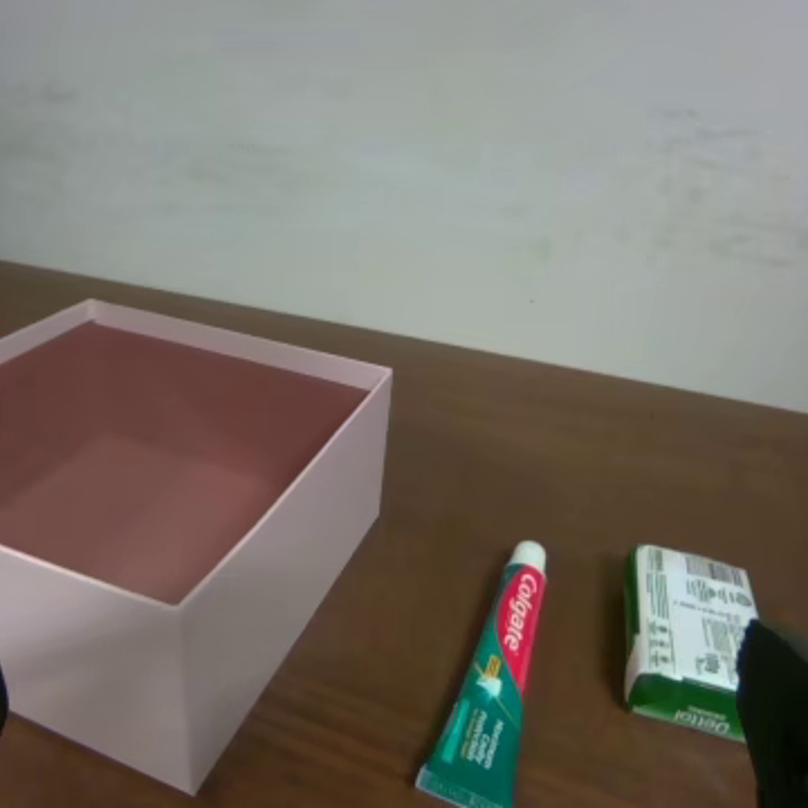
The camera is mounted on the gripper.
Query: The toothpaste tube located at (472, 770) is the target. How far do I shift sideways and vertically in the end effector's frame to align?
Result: Move 4.3 cm to the right and 16.1 cm down.
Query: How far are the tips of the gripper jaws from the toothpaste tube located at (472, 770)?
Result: It's 20.1 cm.
